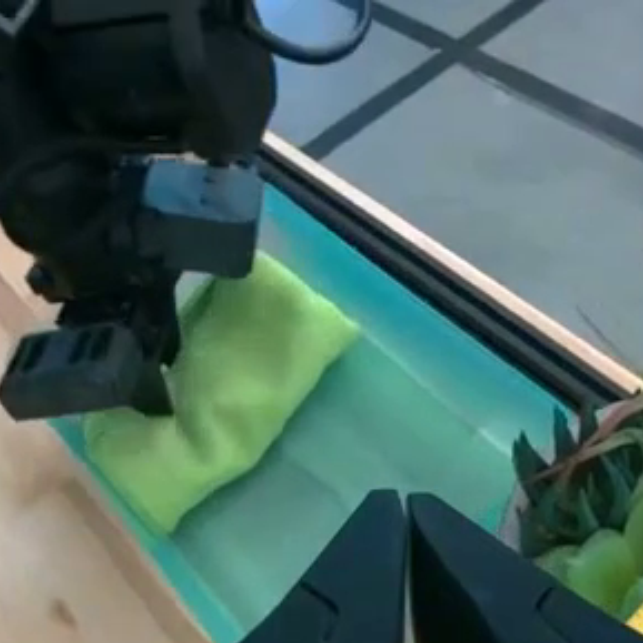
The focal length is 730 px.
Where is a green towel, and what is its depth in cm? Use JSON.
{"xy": [268, 332], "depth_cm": 42.1}
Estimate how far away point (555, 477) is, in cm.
23.1
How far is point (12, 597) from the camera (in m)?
0.393
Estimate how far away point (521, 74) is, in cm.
190.7
